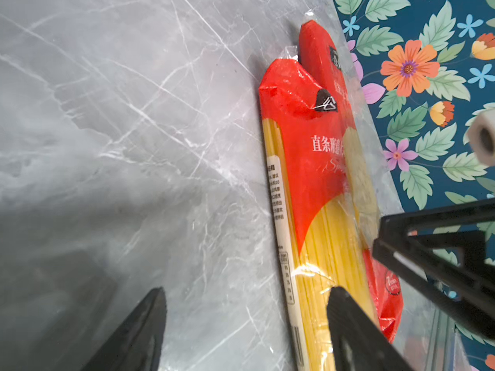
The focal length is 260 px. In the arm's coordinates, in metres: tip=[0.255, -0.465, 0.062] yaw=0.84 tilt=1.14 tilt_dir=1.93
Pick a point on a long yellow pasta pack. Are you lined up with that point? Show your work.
Long yellow pasta pack: at (318, 237)
Where the gripper would land if lowered straight down: (174, 303)
Offset right in the picture ≈ 0.090 m
Offset up in the picture ≈ 0.035 m
Picture right, in the arm's axes = (cos(yaw), sin(yaw)) = (cos(0.84), sin(0.84)) = (0.667, 0.745)
Picture up, in the arm's axes = (-sin(yaw), cos(yaw)) = (-0.745, 0.667)
Move = offset right × picture right + offset up × picture up = 0.090 × (0.667, 0.745) + 0.035 × (-0.745, 0.667) = (0.034, 0.090) m
Target = tip + move = (0.255, -0.465) + (0.034, 0.090) = (0.289, -0.375) m
Length of the move = √(0.034² + 0.090²) = 0.096 m
Lined up (within 0.02 m)? 0.096 ≥ 0.02, so no
